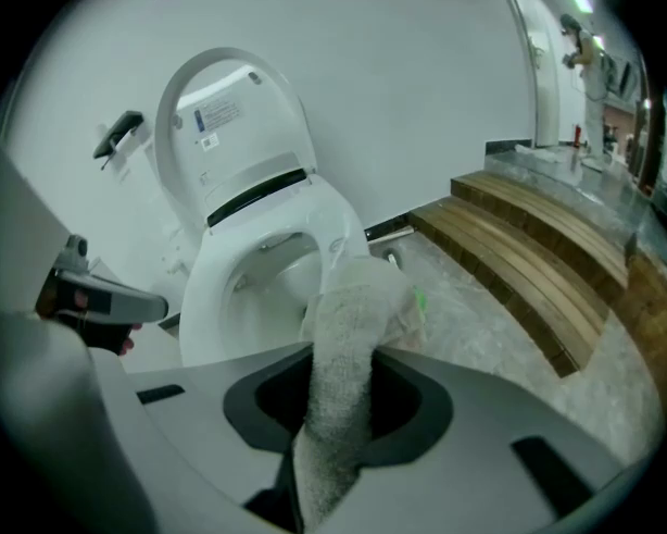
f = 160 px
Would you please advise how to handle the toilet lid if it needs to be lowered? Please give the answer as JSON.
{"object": "toilet lid", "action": "lower", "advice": "Hold the lid by its outer edge, guide it down slowly, and do not let it slam."}
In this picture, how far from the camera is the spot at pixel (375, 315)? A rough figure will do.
Estimated at 3 inches.
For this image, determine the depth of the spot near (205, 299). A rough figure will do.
10 inches from the camera.
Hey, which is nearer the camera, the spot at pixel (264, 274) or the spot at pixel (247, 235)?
The spot at pixel (247, 235) is nearer the lens.
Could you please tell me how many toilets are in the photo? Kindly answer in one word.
One
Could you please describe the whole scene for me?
A white toilet with its lid raised stands against a plain pale wall, and the gripper in front of it is holding a whitish, textured item. To the right, wooden-edged steps lead up from a grey floor to a raised area. Someone can be seen in the background at the upper right.
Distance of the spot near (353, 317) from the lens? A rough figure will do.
It's roughly 3 inches from the lens.
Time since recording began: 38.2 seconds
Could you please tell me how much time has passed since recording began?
38.2 seconds have passed since recording began.
